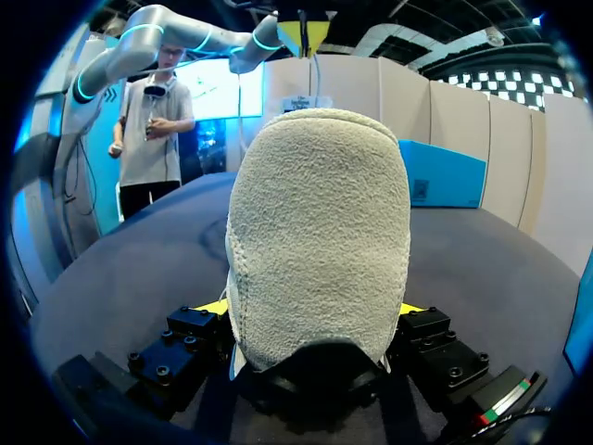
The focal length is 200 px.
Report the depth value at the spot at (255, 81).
1.47m
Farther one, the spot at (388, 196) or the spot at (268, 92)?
The spot at (268, 92)
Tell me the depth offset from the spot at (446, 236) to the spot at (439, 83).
1.18m
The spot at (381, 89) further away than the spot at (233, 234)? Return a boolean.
True
